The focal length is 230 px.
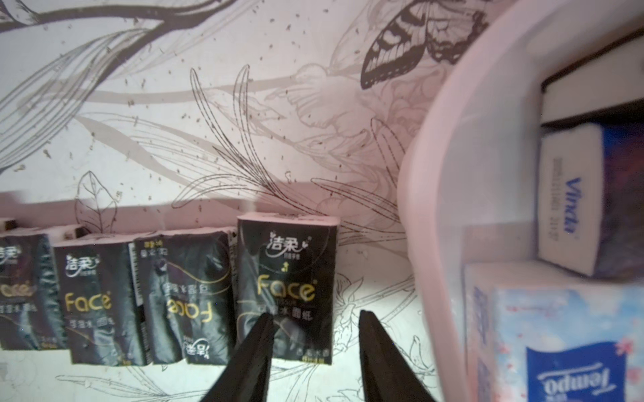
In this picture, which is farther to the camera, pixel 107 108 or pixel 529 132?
pixel 107 108

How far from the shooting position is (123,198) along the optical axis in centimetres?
13.4

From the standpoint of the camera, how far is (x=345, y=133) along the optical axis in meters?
0.115

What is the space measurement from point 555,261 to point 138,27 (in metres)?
0.229

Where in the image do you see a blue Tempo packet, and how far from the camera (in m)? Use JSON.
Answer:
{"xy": [572, 365], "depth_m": 0.082}

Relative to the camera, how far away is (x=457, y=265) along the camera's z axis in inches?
4.47

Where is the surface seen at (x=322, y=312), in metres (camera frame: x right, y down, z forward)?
(0.003, 0.048, 0.100)

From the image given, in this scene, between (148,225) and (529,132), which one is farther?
(148,225)

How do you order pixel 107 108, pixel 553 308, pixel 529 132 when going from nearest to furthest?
pixel 553 308
pixel 529 132
pixel 107 108

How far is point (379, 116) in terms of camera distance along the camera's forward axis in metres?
0.112

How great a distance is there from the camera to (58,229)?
0.411ft

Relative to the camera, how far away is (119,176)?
5.23 inches

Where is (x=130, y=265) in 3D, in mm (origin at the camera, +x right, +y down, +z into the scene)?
(-93, 32, 113)

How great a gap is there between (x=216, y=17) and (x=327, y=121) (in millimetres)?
77

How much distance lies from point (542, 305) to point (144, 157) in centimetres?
19.7

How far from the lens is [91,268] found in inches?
4.51

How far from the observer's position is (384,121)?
0.112 m

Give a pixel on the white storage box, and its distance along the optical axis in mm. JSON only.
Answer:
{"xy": [470, 174], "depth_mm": 109}

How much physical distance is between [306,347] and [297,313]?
0.051ft
